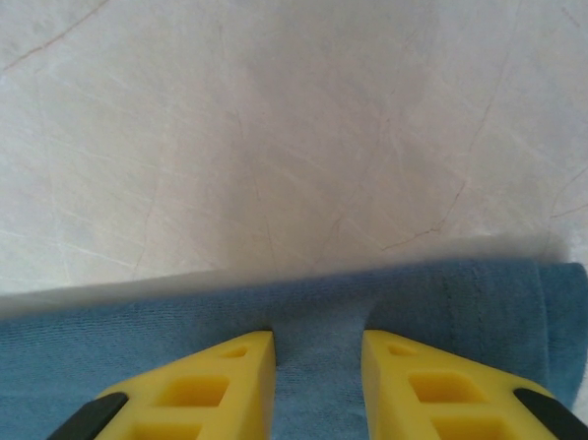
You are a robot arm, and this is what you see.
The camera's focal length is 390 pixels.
Operator: In the photo, does the t-shirt at [473, 307] appear to the left of the hand? Yes or no?
Robot: no
Operator: vertical offset of the t-shirt at [473, 307] from the tool axis in the gripper frame?
Robot: 0.017 meters up
